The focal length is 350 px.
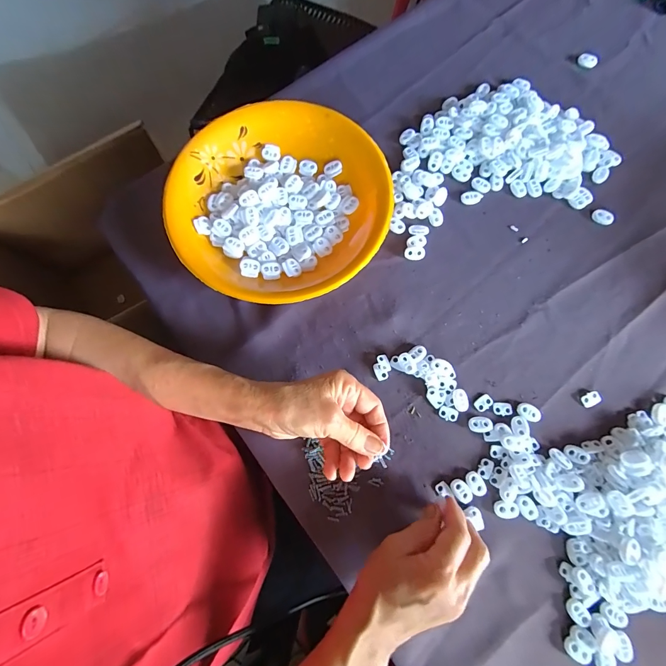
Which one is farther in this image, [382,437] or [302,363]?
[302,363]

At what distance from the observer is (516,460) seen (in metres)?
0.342

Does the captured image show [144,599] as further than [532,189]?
No

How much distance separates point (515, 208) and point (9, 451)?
0.498 m

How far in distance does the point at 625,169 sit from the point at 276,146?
42.4 cm

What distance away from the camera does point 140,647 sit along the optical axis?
231mm

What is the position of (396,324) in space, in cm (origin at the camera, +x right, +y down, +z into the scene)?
(7.0, -0.9, 38.4)

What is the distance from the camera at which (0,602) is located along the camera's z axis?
0.164 m

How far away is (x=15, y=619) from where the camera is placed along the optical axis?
16.8 centimetres

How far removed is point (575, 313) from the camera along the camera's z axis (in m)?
0.382

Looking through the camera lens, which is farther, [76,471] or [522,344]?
[522,344]

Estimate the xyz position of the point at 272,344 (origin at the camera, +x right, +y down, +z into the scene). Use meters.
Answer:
(-0.064, 0.012, 0.376)

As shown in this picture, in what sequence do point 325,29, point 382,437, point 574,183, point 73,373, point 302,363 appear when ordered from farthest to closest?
point 325,29 > point 574,183 > point 302,363 > point 382,437 > point 73,373

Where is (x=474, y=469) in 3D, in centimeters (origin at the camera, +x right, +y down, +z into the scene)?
(13.9, 13.4, 34.5)

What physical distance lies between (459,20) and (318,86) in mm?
226

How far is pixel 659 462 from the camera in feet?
1.080

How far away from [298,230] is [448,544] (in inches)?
12.98

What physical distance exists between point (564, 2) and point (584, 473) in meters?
0.629

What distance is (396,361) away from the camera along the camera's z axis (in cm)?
37.0

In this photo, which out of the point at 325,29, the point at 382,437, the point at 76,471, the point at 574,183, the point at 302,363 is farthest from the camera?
the point at 325,29

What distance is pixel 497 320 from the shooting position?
0.382 meters

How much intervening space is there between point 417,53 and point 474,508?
56.3 centimetres

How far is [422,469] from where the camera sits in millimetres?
347
